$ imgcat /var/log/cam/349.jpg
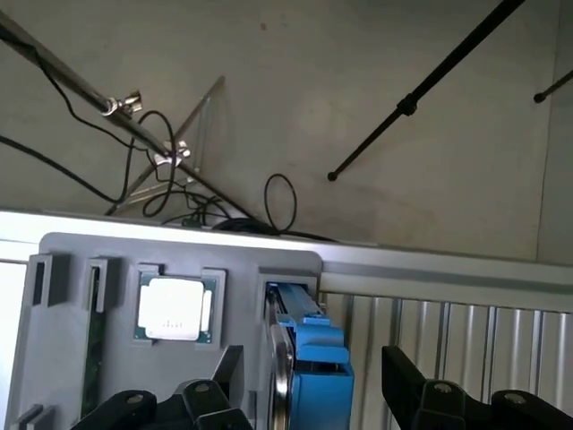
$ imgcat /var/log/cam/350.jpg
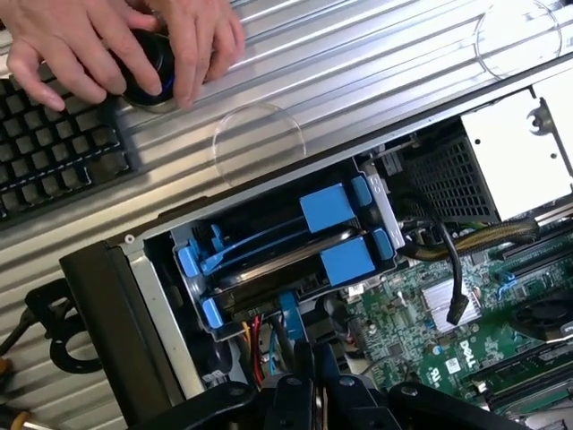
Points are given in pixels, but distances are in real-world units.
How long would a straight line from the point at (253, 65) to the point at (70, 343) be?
The actual distance between the point at (253, 65) and the point at (70, 343) is close to 33.7 cm.
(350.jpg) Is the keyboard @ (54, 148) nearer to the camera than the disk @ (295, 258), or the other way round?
Out of the disk @ (295, 258) and the keyboard @ (54, 148), closest to the camera is the disk.
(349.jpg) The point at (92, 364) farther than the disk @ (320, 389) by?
Relative to the camera, the point at (92, 364) is deeper than the disk @ (320, 389) by 12.8 cm.
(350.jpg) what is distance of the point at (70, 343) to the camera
Along the camera's viewing axis, the point at (70, 343) is 34.8 cm out.
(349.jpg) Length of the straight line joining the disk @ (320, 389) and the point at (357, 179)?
As the crow flies, the disk @ (320, 389) to the point at (357, 179) is 107.2 cm.
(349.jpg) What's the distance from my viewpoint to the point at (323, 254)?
The distance from the camera to the point at (323, 254) comes out to 27.7 cm.
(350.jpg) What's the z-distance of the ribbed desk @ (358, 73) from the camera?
The estimated depth of the ribbed desk @ (358, 73) from the camera is 36.8 cm.
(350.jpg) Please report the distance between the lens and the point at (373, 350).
The z-distance from the camera to the point at (373, 350) is 34.1 cm.
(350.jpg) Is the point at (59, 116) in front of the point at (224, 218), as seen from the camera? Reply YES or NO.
NO
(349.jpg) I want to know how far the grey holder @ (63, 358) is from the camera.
From the lens, the grey holder @ (63, 358) is about 25.2 cm away.
